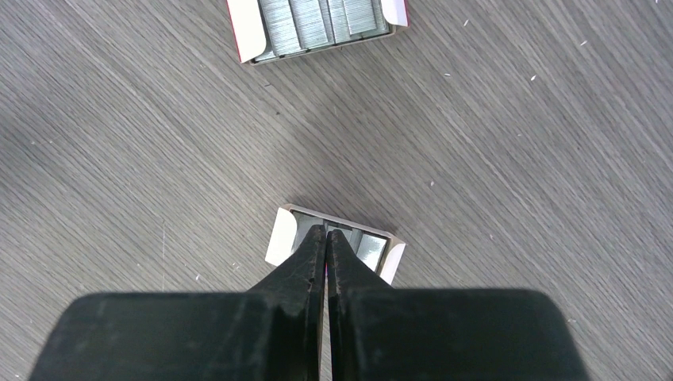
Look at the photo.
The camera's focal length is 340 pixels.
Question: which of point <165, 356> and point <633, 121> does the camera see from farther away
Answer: point <633, 121>

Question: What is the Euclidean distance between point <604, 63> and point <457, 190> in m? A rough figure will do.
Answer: 0.09

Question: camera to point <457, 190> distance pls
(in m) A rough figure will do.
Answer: 0.18

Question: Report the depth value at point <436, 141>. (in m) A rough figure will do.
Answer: 0.17

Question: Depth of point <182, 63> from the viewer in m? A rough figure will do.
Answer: 0.17

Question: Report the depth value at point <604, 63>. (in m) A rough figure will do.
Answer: 0.17

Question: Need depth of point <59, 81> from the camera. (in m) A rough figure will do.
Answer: 0.17

